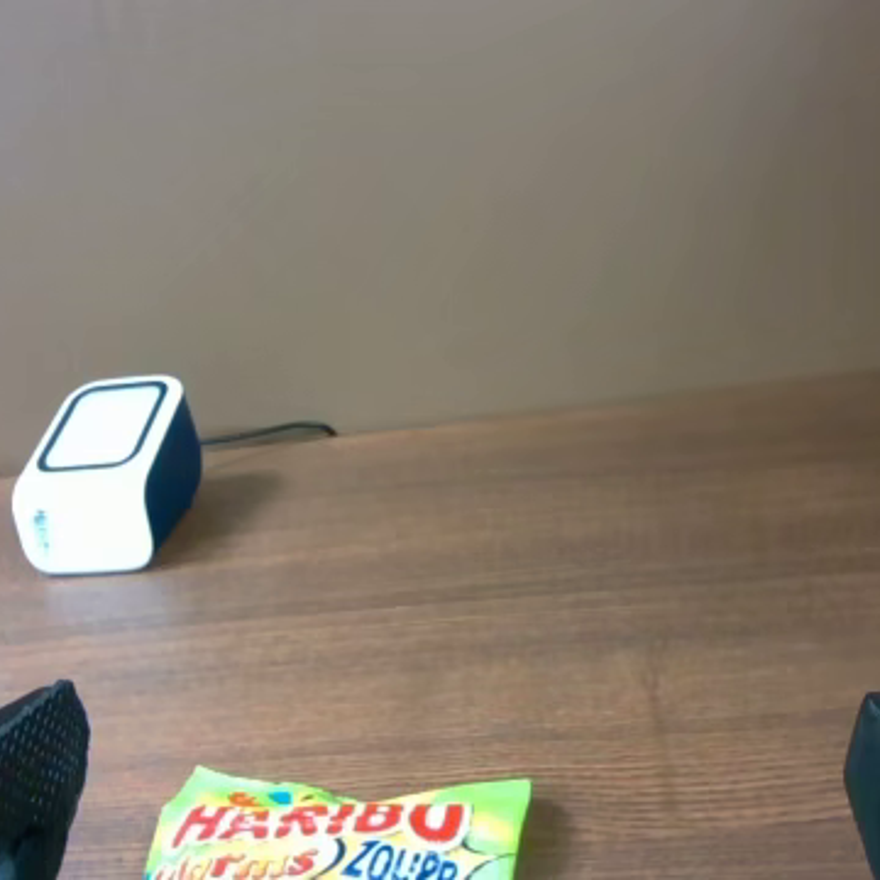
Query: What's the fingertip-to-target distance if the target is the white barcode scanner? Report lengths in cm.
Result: About 44.3 cm.
